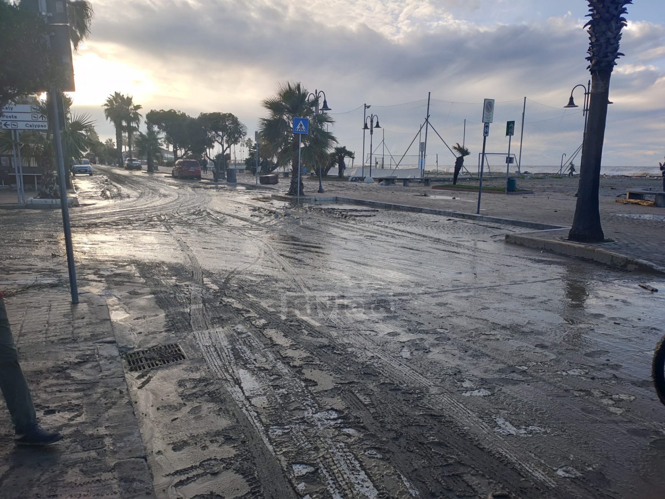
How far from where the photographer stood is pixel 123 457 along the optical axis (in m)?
2.77

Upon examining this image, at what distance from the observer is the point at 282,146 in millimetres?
22750

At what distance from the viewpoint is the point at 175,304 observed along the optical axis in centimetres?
582

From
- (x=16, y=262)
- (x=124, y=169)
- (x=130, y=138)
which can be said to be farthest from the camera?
(x=130, y=138)

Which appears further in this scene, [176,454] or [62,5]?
[62,5]

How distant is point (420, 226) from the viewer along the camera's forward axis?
13.5 m

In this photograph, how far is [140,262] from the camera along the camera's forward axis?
824 centimetres

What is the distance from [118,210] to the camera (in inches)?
659

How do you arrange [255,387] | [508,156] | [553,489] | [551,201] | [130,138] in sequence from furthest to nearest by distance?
1. [130,138]
2. [508,156]
3. [551,201]
4. [255,387]
5. [553,489]

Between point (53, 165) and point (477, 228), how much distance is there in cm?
1655

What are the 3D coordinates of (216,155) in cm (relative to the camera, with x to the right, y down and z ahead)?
(-1133, -919, 4684)

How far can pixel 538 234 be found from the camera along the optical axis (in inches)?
448

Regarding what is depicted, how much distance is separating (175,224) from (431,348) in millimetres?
10386

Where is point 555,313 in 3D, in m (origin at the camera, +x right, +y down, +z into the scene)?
(2.64, 0.75, 5.65)

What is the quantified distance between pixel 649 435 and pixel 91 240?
10498 millimetres

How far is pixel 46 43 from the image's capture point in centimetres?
432

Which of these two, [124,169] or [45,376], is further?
[124,169]

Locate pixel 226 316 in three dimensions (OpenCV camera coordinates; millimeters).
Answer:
(-1182, 752, 5336)

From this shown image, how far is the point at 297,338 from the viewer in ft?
15.3

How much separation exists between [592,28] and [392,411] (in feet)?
34.3

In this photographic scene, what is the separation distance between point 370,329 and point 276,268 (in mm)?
3283

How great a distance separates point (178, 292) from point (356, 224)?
8.05 metres

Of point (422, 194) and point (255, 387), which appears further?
point (422, 194)
